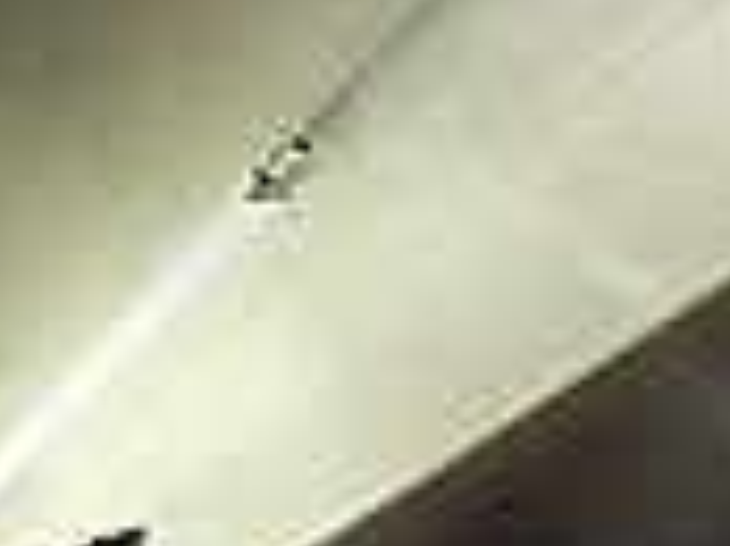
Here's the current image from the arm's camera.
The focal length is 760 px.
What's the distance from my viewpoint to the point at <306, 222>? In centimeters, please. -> 84.9
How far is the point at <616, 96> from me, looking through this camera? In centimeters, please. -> 69.5
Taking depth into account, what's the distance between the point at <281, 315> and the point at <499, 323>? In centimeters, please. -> 25.2
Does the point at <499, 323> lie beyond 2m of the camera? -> no
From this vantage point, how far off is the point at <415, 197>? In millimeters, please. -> 787
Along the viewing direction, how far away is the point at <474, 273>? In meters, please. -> 0.774
